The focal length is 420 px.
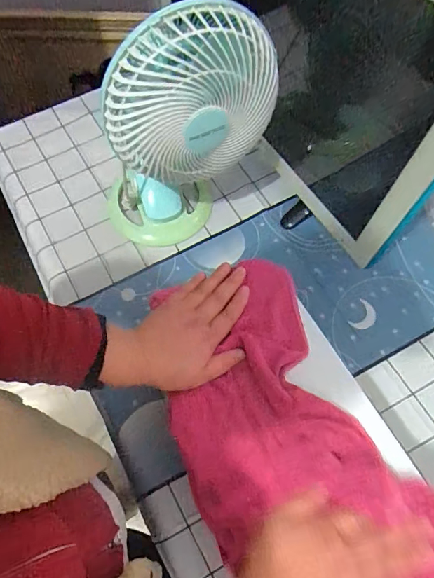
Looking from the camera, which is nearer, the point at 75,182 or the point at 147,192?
the point at 147,192

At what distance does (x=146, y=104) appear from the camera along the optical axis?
0.46 meters

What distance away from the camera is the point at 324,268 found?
691 millimetres

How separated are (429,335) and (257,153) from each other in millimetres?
392

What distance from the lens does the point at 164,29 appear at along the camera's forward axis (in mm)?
426

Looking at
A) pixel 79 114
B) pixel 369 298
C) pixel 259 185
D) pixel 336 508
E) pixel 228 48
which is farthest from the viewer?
pixel 79 114

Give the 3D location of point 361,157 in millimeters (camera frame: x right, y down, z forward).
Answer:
(241, -221, 758)

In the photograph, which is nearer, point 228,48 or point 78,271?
point 228,48

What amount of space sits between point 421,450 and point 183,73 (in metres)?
0.53

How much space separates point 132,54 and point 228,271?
25.0 centimetres

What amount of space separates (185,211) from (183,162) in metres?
0.17

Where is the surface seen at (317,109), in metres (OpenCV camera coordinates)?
(0.154, -0.280, 0.698)

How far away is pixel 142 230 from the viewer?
2.304 ft

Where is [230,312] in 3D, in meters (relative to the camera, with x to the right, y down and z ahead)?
(0.014, 0.027, 0.486)

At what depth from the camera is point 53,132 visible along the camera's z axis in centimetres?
79.9

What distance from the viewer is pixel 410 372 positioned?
618 millimetres

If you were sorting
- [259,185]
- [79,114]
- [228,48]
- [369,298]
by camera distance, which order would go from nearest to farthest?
1. [228,48]
2. [369,298]
3. [259,185]
4. [79,114]

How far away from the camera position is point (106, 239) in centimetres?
71.5

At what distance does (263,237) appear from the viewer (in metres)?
0.70

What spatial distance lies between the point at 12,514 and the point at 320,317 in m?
0.51

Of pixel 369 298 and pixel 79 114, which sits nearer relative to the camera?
pixel 369 298

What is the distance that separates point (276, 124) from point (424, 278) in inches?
13.36

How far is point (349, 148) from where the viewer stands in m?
0.75
